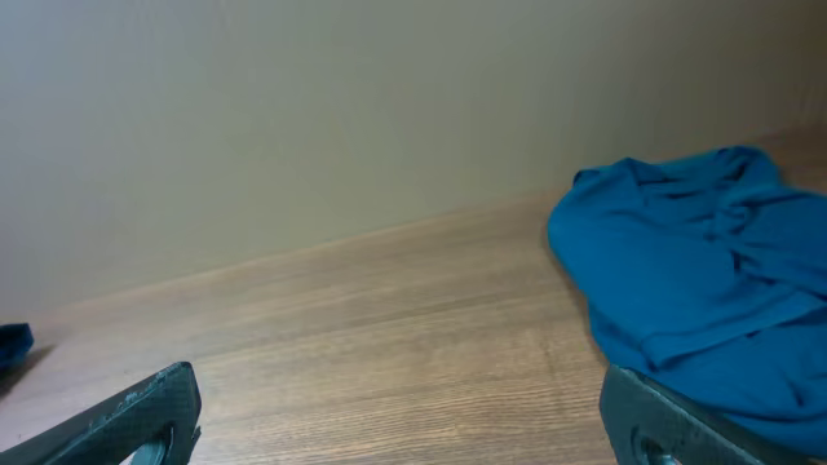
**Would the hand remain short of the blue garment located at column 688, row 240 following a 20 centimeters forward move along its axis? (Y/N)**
Y

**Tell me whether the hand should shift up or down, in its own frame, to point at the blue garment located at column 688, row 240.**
down

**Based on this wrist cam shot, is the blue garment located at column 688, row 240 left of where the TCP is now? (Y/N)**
N

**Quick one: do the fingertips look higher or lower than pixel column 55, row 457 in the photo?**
higher

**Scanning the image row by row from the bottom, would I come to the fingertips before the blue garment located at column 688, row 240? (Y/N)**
Y

